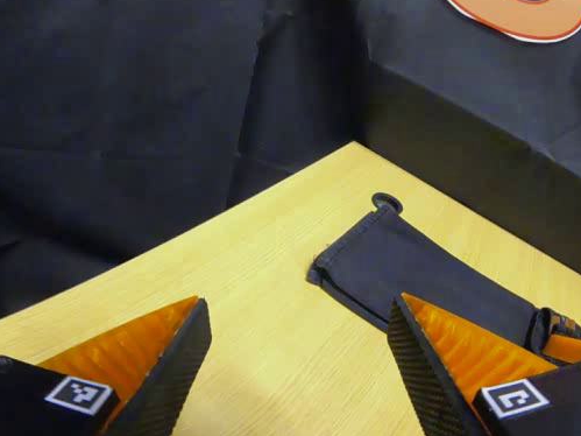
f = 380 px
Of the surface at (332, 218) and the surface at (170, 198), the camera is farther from the surface at (170, 198).
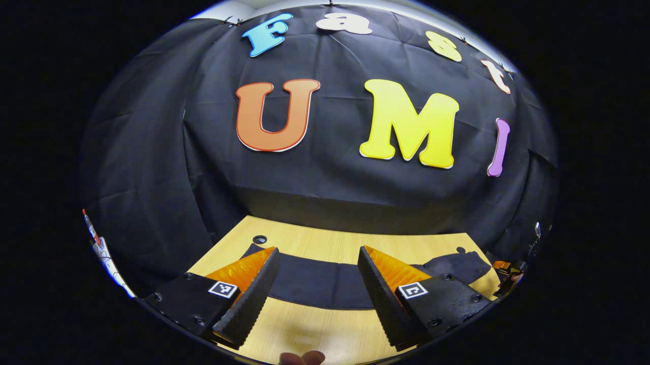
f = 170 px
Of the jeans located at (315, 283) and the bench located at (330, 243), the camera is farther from the bench.
